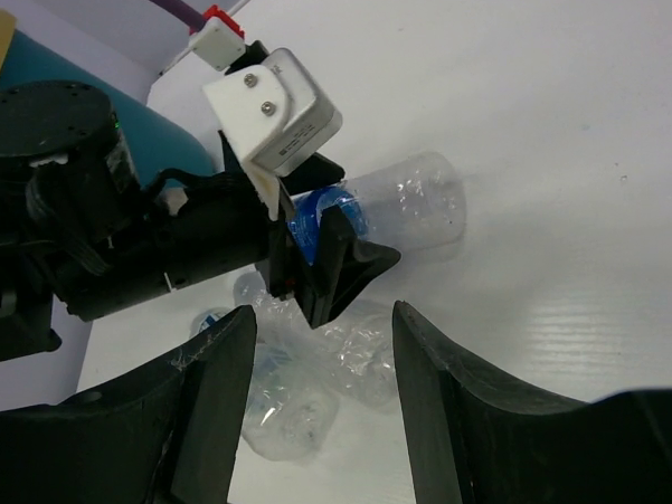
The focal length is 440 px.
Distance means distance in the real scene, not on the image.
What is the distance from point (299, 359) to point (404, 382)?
253 millimetres

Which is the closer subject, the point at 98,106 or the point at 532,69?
the point at 98,106

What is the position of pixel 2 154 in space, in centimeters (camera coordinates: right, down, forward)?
(-12.3, -3.6, 16.3)

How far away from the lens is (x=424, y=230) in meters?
0.345

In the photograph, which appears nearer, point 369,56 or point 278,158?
point 278,158

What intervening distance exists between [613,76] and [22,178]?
0.331 metres

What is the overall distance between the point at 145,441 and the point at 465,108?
0.348 metres

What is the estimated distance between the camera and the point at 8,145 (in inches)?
6.55

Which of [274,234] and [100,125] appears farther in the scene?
[274,234]

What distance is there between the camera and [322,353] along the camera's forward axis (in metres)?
0.361

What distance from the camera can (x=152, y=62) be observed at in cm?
93.0

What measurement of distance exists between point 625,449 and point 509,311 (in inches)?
10.49

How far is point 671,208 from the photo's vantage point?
0.239 m

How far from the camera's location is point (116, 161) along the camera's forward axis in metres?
0.190

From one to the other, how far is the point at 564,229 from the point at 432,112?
158mm

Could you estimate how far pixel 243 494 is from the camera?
39.6 centimetres

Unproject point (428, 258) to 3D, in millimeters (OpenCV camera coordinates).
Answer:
(70, 5, 335)

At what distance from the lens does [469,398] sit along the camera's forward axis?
0.232 ft

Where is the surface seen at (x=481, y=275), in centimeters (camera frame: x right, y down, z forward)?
(10.0, 1.6, 30.3)

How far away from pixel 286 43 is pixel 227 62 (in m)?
0.427

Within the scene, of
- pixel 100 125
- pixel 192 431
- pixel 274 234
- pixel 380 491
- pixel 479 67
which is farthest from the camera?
pixel 479 67

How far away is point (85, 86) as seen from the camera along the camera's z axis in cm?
19.8

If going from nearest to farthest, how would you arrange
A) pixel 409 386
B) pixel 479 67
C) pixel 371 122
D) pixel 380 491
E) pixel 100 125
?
1. pixel 409 386
2. pixel 100 125
3. pixel 380 491
4. pixel 479 67
5. pixel 371 122
